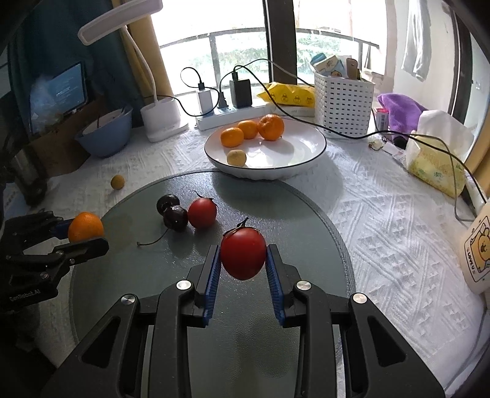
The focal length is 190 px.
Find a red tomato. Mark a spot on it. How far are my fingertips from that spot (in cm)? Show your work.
Where the fingertips would meet: pixel (244, 252), depth ≈ 12.9 cm
Red tomato: pixel (201, 213), depth ≈ 17.6 cm
Ahead = object depth - fingertip depth = 17.6 - 12.9 = 4.7 cm
Right of the fingertips ≈ -4.0 cm
Down from the fingertips ≈ -2.4 cm
Distance = sqrt(ahead^2 + right^2 + down^2) = sqrt(4.7^2 + (-4.0)^2 + (-2.4)^2) = 6.6 cm
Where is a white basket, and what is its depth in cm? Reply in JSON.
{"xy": [342, 101], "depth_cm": 25.1}
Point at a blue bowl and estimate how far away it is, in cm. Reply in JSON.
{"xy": [104, 141], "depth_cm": 31.8}
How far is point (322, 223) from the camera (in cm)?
17.9
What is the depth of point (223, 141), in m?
0.28
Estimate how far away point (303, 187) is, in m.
0.22
